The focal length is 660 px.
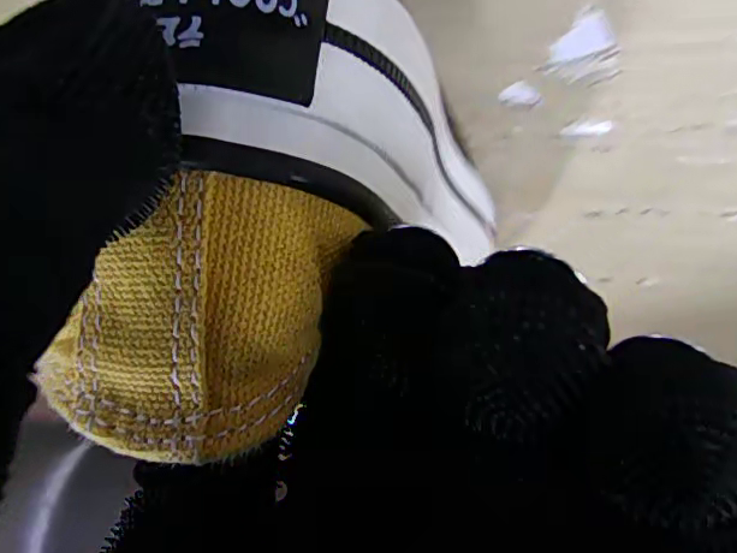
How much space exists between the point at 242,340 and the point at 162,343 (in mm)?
13

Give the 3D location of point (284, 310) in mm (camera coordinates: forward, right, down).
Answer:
(112, -15, 6)

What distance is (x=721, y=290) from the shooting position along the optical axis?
263 mm

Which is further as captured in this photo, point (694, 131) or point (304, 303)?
point (694, 131)

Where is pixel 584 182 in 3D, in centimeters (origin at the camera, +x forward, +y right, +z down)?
(22.4, 7.0, -3.1)

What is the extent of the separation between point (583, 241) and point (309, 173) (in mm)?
164

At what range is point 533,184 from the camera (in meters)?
0.230

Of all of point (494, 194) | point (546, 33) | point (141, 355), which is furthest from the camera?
point (494, 194)

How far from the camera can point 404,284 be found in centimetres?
11.1

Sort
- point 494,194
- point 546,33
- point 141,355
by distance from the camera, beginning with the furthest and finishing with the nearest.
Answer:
point 494,194 > point 546,33 > point 141,355

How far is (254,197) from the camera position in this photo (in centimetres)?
11.1

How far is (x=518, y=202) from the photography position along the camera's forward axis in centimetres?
24.0

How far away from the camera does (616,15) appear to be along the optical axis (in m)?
0.166

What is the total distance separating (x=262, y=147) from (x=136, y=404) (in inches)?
1.89

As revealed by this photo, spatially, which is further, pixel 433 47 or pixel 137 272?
pixel 433 47

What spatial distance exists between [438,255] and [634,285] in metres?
0.182

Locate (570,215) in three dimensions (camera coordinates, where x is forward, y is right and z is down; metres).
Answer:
(0.241, 0.071, -0.022)

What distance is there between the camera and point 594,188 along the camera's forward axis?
0.744ft

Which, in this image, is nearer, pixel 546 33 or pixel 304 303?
pixel 304 303

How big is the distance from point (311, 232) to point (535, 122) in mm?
113

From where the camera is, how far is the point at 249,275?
0.359 feet

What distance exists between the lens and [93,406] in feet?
0.350

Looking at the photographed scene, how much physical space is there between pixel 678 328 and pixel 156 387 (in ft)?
0.824
